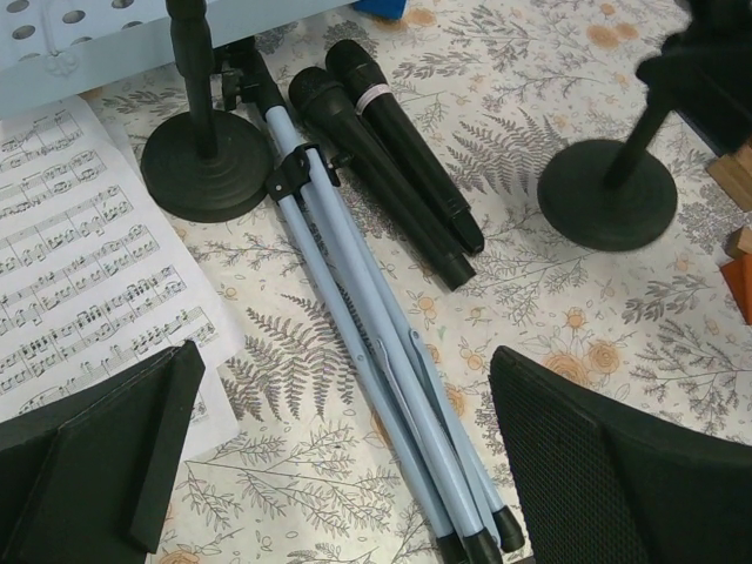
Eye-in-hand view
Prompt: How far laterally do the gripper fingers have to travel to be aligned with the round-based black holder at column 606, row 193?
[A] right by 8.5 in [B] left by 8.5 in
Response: [A] right by 8.5 in

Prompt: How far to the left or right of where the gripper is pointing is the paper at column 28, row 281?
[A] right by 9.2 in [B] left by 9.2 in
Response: [B] left by 9.2 in

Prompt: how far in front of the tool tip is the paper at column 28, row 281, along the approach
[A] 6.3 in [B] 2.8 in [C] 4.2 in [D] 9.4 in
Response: [A] 6.3 in

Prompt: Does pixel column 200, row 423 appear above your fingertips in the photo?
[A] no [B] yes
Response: [A] no

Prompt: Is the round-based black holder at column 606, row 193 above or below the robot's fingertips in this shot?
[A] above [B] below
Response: [A] above

